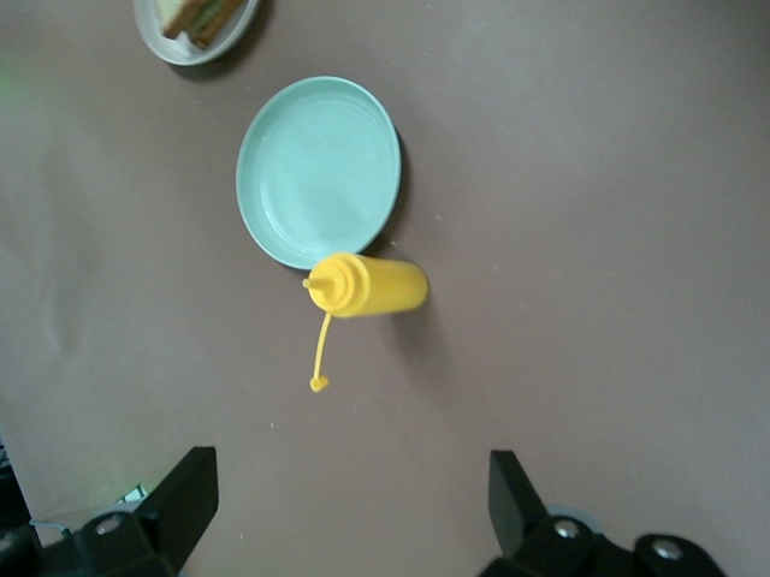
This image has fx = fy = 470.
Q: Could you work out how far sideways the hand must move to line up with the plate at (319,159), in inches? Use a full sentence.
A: In the left-right direction, the plate at (319,159) is displaced from the claw by 2.3 in left.
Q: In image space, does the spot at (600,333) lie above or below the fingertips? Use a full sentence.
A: In the shot, the spot at (600,333) is above the fingertips.
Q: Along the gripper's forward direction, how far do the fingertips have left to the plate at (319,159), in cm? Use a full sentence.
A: Counting only the direction the gripper points, the plate at (319,159) is ahead of the jaw tips by 35.9 cm.
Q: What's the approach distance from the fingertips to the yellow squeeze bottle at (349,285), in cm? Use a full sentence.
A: The along-axis distance from the fingertips to the yellow squeeze bottle at (349,285) works out to 16.6 cm.
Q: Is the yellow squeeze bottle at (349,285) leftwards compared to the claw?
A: yes
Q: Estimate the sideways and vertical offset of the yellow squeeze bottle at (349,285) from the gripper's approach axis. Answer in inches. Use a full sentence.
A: To center the yellow squeeze bottle at (349,285) on the tool axis, the gripper moves 0.6 in left and 1.7 in up.
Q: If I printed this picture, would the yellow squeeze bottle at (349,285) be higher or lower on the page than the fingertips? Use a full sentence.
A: The yellow squeeze bottle at (349,285) is higher in the picture.
